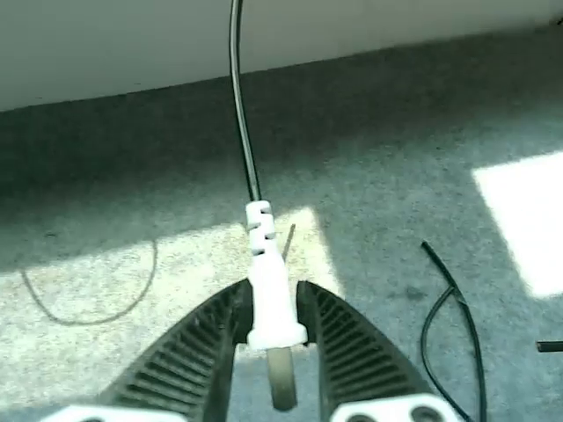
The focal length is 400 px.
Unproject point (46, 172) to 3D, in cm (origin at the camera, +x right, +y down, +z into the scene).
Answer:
(-19.8, -3.1, 31.9)

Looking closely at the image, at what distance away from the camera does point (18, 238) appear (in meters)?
0.301

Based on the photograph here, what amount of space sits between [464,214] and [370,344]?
259mm

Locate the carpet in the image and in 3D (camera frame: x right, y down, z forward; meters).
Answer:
[396,176], at (0.086, -0.029, 0.331)

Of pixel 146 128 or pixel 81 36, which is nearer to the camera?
pixel 81 36

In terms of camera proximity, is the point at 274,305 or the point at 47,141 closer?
the point at 274,305

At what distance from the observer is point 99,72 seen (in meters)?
0.314

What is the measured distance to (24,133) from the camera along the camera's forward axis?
0.328 metres

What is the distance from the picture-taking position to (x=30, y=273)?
29.4 cm

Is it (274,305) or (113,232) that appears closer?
(274,305)

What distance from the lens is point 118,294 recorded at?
292 mm

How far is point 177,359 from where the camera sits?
0.090 metres

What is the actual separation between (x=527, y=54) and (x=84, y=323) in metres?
0.446

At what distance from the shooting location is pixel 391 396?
0.081 metres

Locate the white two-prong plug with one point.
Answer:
[268,291]

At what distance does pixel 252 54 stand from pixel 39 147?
19.0 centimetres

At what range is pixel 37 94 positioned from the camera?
0.321 metres

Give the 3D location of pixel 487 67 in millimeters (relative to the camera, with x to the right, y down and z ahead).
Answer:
(180, -133, 369)

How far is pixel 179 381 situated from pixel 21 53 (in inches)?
11.62
